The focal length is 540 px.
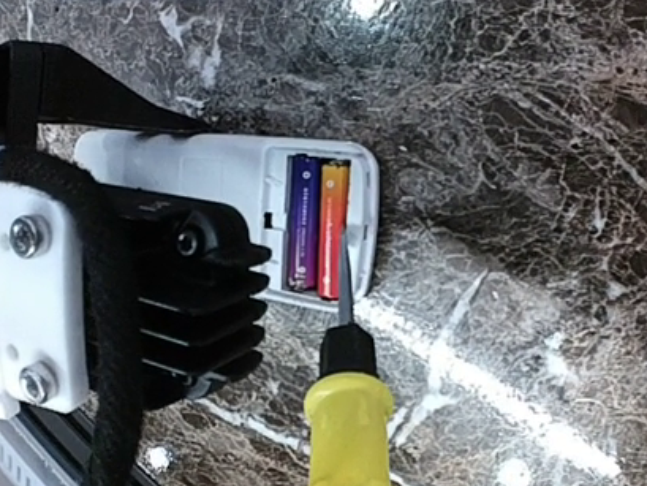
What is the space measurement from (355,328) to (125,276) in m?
0.06

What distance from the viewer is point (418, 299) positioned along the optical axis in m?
0.17

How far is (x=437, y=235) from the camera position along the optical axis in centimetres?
16.8

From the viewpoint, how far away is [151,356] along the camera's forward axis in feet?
0.25

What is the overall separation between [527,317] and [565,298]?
1.3 cm

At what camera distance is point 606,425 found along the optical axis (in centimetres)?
15.1

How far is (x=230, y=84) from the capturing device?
194 mm

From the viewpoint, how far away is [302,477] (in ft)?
0.68

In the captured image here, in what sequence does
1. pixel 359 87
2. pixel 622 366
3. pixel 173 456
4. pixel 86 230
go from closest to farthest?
pixel 86 230 < pixel 622 366 < pixel 359 87 < pixel 173 456

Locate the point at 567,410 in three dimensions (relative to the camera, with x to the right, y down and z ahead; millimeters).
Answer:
(78, 54, 157)

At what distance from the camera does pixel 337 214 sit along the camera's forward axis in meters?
0.17

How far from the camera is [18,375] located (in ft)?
0.28

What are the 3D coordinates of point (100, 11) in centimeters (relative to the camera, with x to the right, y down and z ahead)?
(-10.3, -10.6, 22.0)

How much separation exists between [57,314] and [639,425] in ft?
0.54

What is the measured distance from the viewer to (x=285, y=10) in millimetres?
179

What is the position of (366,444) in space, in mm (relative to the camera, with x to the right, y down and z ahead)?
(8, 36, 94)

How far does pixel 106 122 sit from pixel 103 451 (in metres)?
0.11

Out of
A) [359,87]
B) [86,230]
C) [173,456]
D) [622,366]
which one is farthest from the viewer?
[173,456]

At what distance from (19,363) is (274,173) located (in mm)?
105

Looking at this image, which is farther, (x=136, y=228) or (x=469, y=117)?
(x=469, y=117)

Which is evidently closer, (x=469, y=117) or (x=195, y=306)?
(x=195, y=306)

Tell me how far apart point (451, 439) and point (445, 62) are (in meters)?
0.12

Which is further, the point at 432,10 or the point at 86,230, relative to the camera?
the point at 432,10
